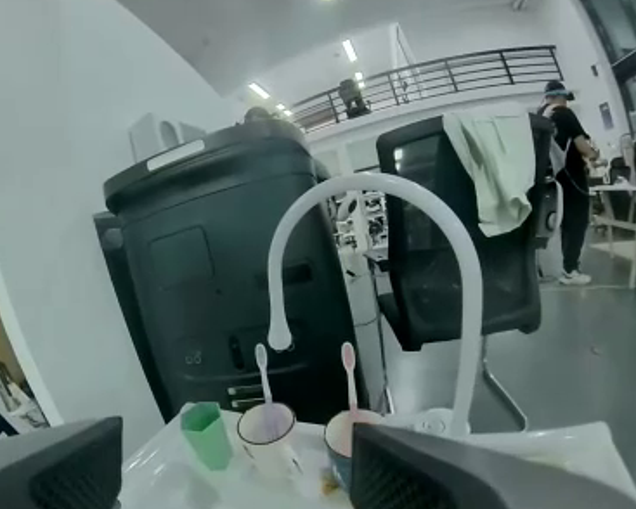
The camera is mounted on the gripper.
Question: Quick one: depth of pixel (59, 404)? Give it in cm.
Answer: The distance from the camera to pixel (59, 404) is 29.5 cm.

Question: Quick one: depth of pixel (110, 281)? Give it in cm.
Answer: The distance from the camera to pixel (110, 281) is 48.5 cm.

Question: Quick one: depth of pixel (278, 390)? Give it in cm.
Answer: The distance from the camera to pixel (278, 390) is 57.4 cm.

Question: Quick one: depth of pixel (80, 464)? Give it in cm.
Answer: The distance from the camera to pixel (80, 464) is 3.4 cm.

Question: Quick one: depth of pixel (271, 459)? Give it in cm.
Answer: The distance from the camera to pixel (271, 459) is 25.5 cm.

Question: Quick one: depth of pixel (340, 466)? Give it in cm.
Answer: The distance from the camera to pixel (340, 466) is 23.5 cm.

